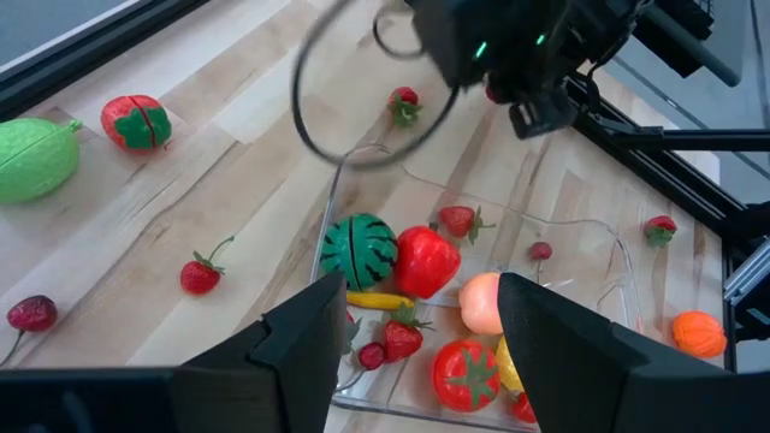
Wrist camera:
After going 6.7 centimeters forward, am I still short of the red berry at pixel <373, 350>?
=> yes
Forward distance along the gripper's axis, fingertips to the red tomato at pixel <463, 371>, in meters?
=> about 0.136 meters
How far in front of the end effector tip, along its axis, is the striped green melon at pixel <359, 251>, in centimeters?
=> about 16.4 centimeters
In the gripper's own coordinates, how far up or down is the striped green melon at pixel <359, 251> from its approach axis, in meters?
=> down: 0.064 meters
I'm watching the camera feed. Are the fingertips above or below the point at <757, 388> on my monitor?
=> above
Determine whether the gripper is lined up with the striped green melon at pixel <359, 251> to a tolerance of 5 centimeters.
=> no
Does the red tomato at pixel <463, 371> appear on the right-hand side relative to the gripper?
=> yes
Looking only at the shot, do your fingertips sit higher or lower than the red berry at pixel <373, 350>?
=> higher
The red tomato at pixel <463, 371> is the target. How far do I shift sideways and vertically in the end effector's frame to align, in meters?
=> right: 0.045 meters, down: 0.148 meters
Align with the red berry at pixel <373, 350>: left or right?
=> left
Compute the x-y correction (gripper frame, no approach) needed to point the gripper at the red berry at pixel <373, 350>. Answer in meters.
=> left: 0.022 meters, down: 0.141 meters
